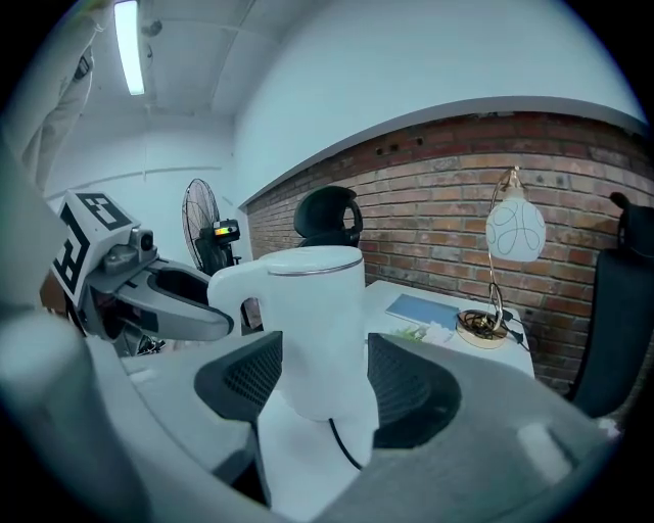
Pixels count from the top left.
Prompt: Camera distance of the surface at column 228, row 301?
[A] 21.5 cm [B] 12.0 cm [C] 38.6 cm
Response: [B]

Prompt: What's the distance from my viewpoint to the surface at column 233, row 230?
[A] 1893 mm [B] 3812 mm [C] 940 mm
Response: [C]

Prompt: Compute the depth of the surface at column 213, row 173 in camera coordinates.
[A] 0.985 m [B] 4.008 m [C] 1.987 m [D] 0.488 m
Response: [C]

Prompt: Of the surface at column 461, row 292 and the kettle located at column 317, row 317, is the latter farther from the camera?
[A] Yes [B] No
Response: [B]

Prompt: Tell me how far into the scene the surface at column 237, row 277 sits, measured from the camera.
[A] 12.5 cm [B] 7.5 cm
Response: [A]

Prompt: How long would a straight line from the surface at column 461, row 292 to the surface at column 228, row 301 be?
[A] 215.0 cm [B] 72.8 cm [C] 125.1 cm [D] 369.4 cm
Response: [B]

